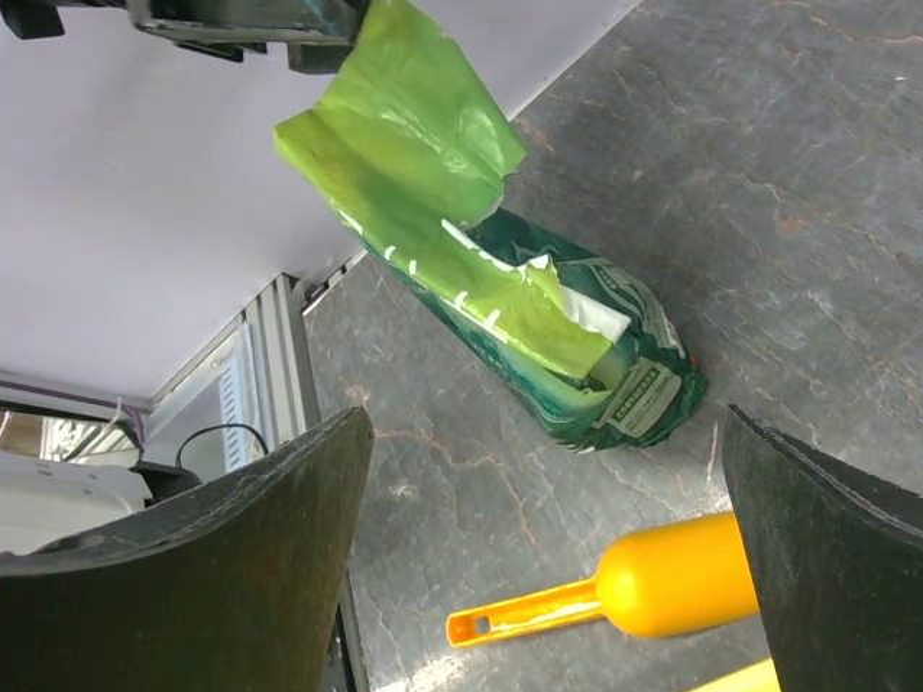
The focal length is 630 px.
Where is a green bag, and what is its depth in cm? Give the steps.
Position in the image: (404, 145)
Edge pixels: (339, 69), (674, 427)
Apparent span = √((674 − 339)² + (427 − 69)²) = 490 px
Actual span ≈ 27.3 cm
Depth = focal length × actual span / apparent span = 630 × 27.3 / 490 = 35.1 cm
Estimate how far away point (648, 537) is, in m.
0.357
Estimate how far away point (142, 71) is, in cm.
50.5
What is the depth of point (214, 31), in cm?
26.0
